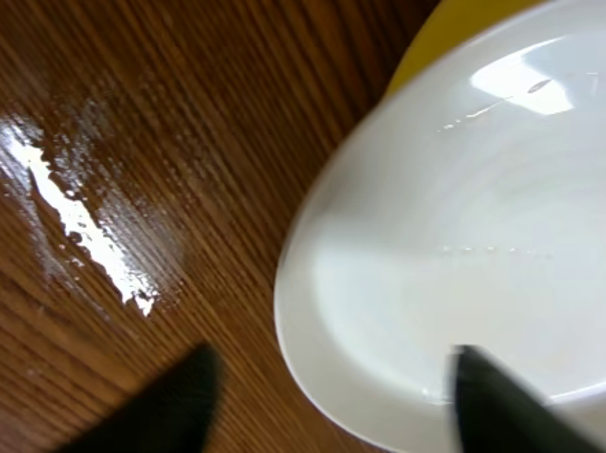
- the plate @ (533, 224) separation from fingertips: 0.095 meters.
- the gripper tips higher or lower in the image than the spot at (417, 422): Higher.
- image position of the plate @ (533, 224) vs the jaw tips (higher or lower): Higher.
